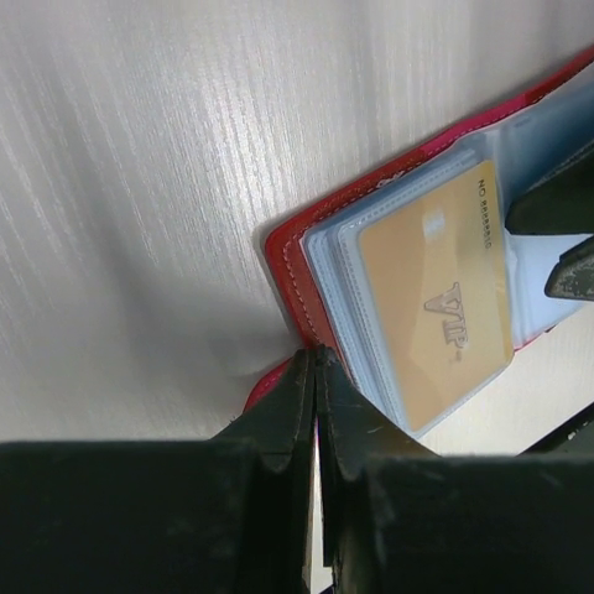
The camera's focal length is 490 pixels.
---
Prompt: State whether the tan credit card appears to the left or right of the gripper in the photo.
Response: Right

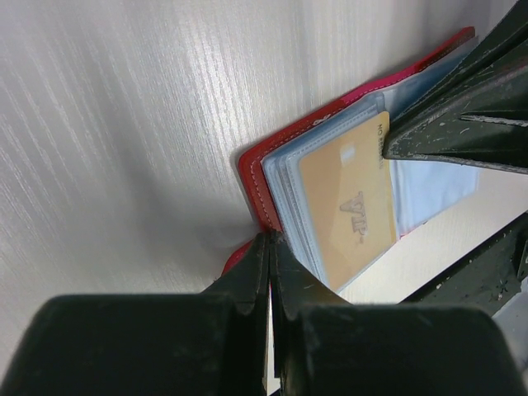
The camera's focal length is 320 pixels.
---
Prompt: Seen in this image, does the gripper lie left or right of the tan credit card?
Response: Left

